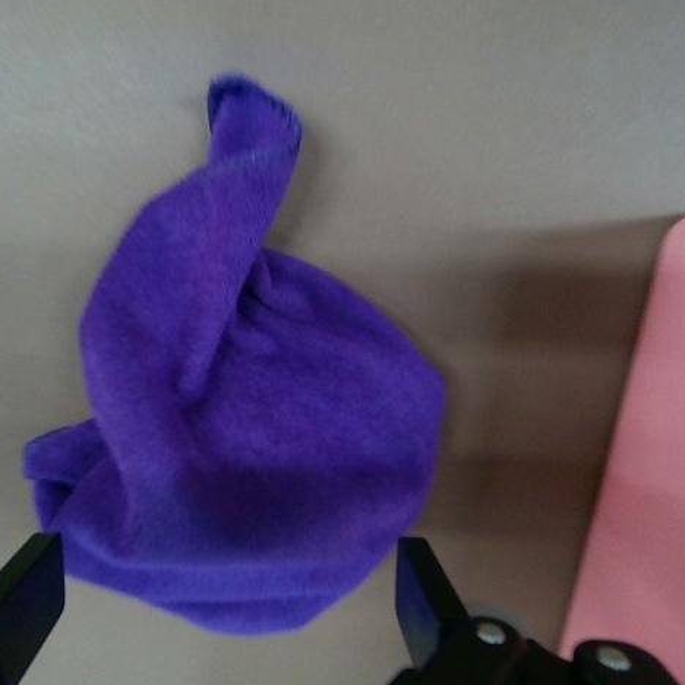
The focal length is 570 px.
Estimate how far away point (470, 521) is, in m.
0.244
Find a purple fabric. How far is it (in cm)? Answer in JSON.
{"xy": [248, 470], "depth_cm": 21.8}
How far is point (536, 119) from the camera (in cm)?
19.8
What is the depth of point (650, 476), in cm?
19.7
